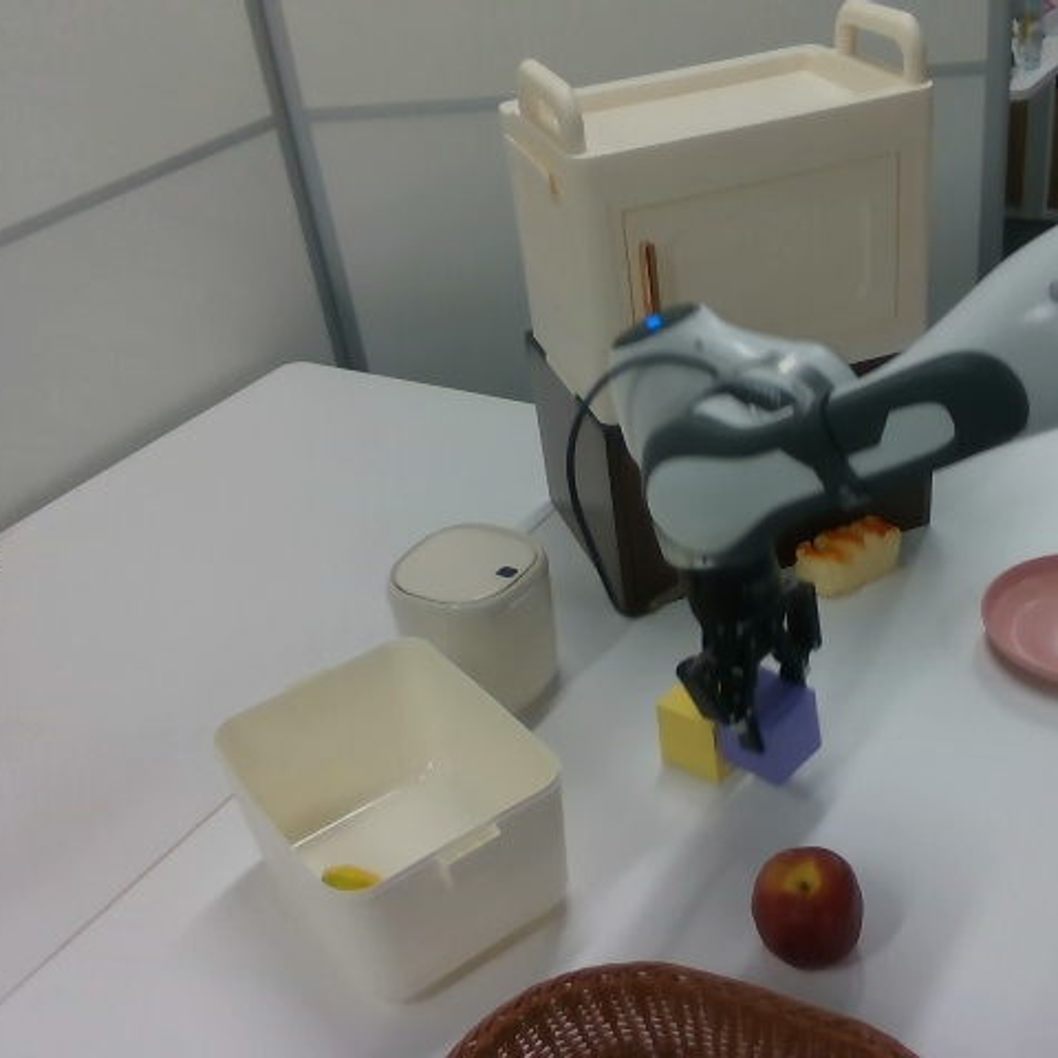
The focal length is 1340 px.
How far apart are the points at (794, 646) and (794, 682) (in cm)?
4.1
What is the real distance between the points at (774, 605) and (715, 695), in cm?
8.1
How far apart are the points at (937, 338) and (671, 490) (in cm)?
18.5
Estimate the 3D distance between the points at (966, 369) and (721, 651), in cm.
36.6
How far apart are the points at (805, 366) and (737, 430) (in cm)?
9.9
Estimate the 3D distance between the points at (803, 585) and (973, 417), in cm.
36.8
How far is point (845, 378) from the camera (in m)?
0.871
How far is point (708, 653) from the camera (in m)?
1.002
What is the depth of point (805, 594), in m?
1.052
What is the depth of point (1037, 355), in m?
0.694
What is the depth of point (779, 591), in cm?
99.4
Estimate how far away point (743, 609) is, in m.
0.979
